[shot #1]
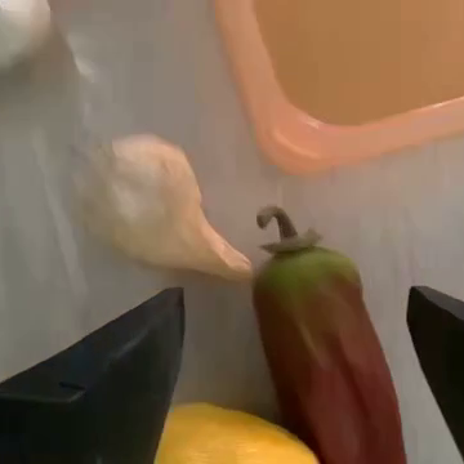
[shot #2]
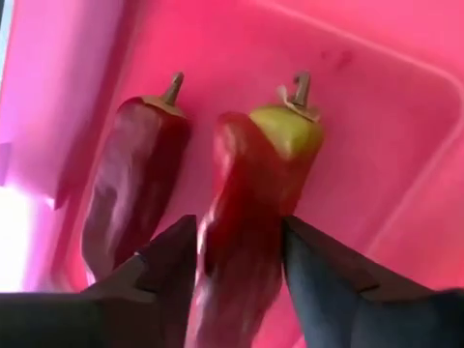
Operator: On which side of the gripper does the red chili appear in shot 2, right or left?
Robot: Left.
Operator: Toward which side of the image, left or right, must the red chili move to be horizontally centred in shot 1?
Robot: Left.
